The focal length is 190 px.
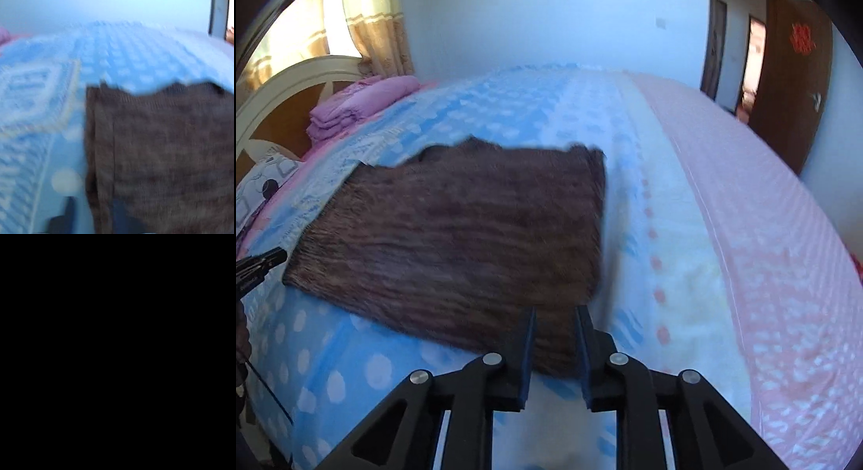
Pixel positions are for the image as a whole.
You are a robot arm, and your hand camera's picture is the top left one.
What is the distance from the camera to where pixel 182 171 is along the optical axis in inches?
7.32

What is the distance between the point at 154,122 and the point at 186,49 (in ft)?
1.66

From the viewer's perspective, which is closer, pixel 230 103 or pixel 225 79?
pixel 230 103

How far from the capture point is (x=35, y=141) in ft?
0.71

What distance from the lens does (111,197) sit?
0.15 metres

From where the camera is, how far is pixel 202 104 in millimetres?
285

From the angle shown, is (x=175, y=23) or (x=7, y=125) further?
(x=175, y=23)

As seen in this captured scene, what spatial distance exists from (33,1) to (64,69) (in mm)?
1980

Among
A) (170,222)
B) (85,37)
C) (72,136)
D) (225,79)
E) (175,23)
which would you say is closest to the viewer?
(170,222)

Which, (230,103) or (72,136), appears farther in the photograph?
(230,103)

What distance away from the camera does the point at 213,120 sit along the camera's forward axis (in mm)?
257

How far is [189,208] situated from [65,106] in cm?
22.5

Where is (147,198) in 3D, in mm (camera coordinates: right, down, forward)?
(29, 73, 158)

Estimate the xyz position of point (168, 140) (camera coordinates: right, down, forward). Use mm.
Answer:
(64, 26, 223)

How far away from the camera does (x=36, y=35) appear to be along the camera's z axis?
0.92 metres

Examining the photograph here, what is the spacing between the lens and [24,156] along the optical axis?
195mm

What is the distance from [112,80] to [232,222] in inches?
12.35

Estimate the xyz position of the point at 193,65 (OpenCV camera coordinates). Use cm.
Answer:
(21.3, -14.9, 48.1)

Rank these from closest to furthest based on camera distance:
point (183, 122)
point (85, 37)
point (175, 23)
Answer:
point (183, 122)
point (85, 37)
point (175, 23)

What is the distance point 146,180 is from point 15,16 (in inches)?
93.62

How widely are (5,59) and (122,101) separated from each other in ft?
1.68

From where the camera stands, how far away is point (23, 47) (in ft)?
2.21

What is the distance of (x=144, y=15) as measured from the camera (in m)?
1.98
